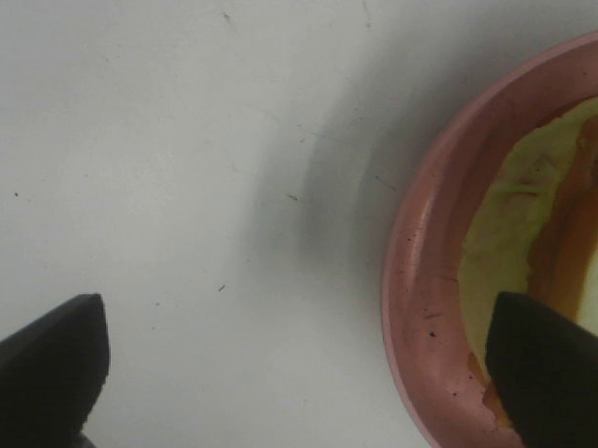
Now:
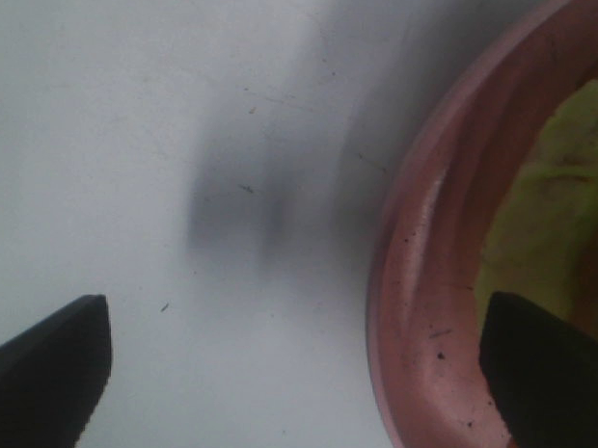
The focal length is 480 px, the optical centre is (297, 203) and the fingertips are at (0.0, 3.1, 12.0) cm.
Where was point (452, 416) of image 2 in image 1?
[441, 386]
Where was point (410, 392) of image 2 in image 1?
[410, 361]
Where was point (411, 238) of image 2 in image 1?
[412, 238]
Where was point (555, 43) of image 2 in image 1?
[513, 105]
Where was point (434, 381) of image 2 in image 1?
[428, 355]
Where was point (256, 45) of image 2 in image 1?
[308, 96]
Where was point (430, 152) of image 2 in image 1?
[428, 174]
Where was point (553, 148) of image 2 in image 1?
[512, 173]
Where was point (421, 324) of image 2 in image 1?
[418, 307]
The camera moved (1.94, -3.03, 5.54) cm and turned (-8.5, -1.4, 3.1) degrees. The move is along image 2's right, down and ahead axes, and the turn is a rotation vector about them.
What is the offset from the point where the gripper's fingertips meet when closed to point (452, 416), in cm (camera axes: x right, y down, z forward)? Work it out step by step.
In image 1: (441, 386)
Lens distortion: small
Corrected for the turn = (441, 386) rotated by (8.5, 1.4, -3.1) degrees = (455, 301)
Shift in y = 301 − 416 = -115 px
Pixels from centre = 301 − 203 = 98 px
Depth = (focal length × move down − pixels from centre × move ahead) / shift = (480 × (-3.03) − 98 × 5.54) / (-115) = (-1454.4 − 542.92) / (-115) = -1997.32 / (-115) = 17.4 cm
Right of the camera = (x − centre x) × depth / focal length = (452 − 297) × 17.4 / 480 = 5.6 cm
Down from the camera = (y − centre y) × depth / focal length = (416 − 203) × 17.4 / 480 = 7.7 cm
Offset = (right, down, depth) − fingertips = (5.6, 7.7, 17.4) − (0.0, 3.1, 12.0) = (5.6, 4.6, 5.4) cm
Between the fingers? no
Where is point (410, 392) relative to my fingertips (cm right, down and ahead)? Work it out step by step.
In image 1: (410, 361)
Lens distortion: small
Corrected for the turn = (410, 361) rotated by (8.5, 1.4, -3.1) degrees = (424, 280)
Shift in y = 280 − 392 = -112 px
Pixels from centre = 280 − 203 = 77 px
Depth = (focal length × move down − pixels from centre × move ahead) / shift = (480 × (-3.03) − 77 × 5.54) / (-112) = (-1454.4 − 426.58) / (-112) = -1880.98 / (-112) = 16.8 cm
Right of the camera = (x − centre x) × depth / focal length = (410 − 297) × 16.8 / 480 = 4.0 cm
Down from the camera = (y − centre y) × depth / focal length = (392 − 203) × 16.8 / 480 = 6.6 cm
Offset = (right, down, depth) − fingertips = (4.0, 6.6, 16.8) − (0.0, 3.1, 12.0) = (4.0, 3.5, 4.8) cm
Between the fingers? no
